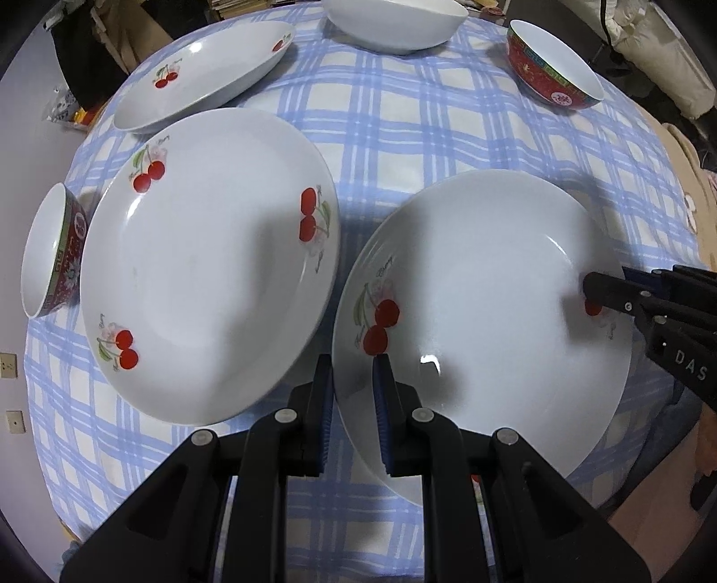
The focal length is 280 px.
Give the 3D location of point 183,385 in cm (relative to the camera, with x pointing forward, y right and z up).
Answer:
(13.3, -10.0, -5.5)

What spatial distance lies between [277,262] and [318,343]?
0.048 metres

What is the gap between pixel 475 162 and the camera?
155 mm

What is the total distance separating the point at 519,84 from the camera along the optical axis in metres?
0.169

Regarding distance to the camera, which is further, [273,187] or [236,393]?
[273,187]

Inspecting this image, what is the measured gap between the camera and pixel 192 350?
14.1 cm

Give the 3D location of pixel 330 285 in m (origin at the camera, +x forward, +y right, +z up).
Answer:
(0.115, -0.010, 0.003)

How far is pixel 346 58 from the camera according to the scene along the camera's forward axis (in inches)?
6.61

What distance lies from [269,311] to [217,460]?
0.089 m

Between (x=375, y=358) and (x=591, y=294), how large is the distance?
5.54 inches

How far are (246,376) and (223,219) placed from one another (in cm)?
9.3

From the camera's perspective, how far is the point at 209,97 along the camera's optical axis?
132mm

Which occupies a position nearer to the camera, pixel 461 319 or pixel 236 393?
pixel 236 393

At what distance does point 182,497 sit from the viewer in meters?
0.042

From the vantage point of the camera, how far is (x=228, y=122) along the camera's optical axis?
13.4 cm

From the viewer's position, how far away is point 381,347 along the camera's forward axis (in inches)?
5.25

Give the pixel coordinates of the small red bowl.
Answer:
[49,255]
